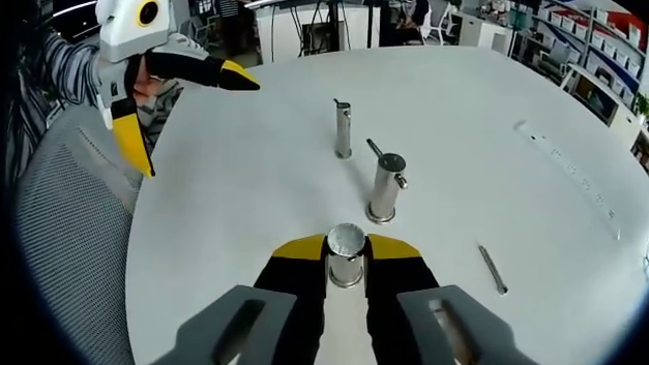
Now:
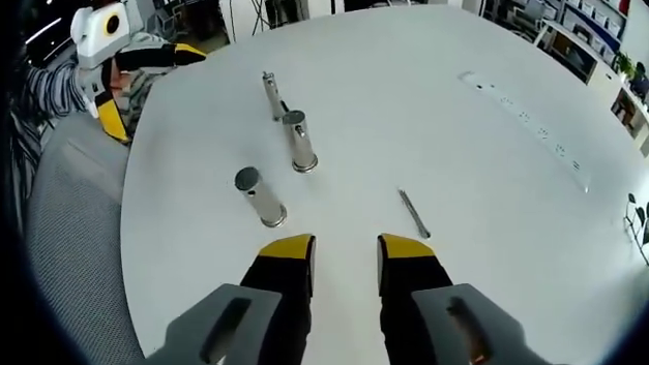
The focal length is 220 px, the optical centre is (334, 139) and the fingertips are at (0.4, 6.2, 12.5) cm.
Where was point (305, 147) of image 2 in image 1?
[392, 198]
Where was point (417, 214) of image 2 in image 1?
[494, 269]
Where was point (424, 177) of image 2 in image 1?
[499, 231]
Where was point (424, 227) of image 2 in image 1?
[502, 282]
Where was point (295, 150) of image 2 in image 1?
[378, 199]
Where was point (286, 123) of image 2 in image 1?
[382, 168]
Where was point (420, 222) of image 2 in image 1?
[497, 277]
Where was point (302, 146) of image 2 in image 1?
[389, 196]
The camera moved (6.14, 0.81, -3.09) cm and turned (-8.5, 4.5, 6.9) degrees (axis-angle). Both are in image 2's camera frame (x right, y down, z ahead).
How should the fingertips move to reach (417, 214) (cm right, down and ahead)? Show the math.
Match in image 1: (494, 269)
Lens distortion: too large to triangulate
Depth by eye: about 17.8 cm
Right of the camera: about 7.4 cm
Down from the camera: about 6.7 cm
From the fingertips = (right, down, depth) - fingertips = (7.4, 6.7, 17.8) - (0.4, 6.2, 12.5) = (7.0, 0.5, 5.3) cm
Between the fingers? no
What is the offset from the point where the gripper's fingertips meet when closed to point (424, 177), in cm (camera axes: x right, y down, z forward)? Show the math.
Match in image 1: (499, 231)
Lens distortion: too large to triangulate
Depth by eye: about 20.5 cm
Right of the camera: about 9.1 cm
Down from the camera: about 3.8 cm
From the fingertips = (right, down, depth) - fingertips = (9.1, 3.8, 20.5) - (0.4, 6.2, 12.5) = (8.7, -2.4, 8.0) cm
Between the fingers? no
